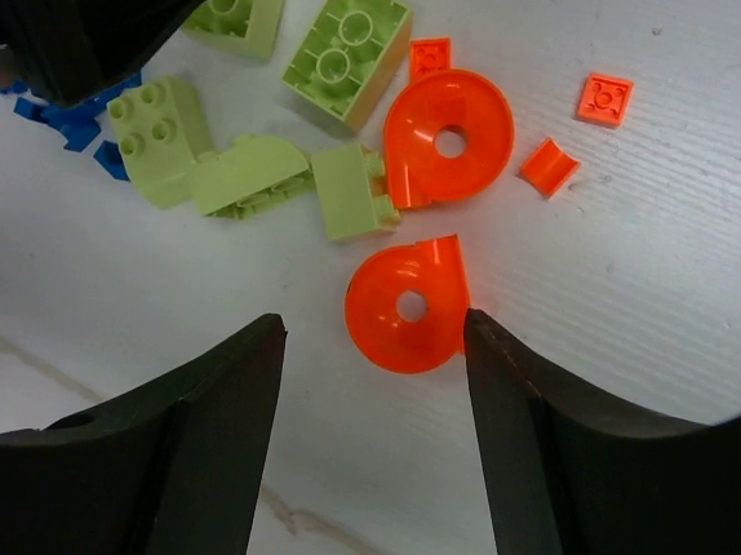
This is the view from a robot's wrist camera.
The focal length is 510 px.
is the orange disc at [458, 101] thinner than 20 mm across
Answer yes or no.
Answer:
No.
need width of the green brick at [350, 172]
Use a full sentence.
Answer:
The true width of the green brick at [350, 172] is 25 mm.
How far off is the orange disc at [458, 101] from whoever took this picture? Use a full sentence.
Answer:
From the viewpoint of this photo, the orange disc at [458, 101] is 188 mm away.
